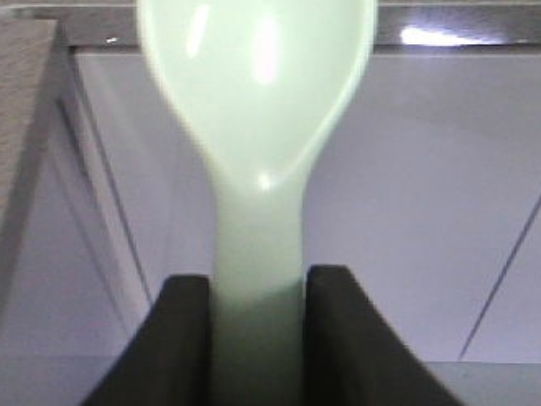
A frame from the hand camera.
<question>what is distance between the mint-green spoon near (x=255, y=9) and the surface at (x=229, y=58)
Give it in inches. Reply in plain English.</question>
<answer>Around 0.3 inches, point to point.</answer>
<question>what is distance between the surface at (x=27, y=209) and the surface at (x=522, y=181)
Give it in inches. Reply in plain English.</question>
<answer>Around 18.5 inches, point to point.</answer>
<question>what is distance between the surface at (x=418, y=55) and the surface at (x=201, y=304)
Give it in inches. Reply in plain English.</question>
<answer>Around 20.6 inches, point to point.</answer>
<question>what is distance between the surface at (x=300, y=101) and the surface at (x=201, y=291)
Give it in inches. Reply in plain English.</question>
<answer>Around 1.2 inches, point to point.</answer>
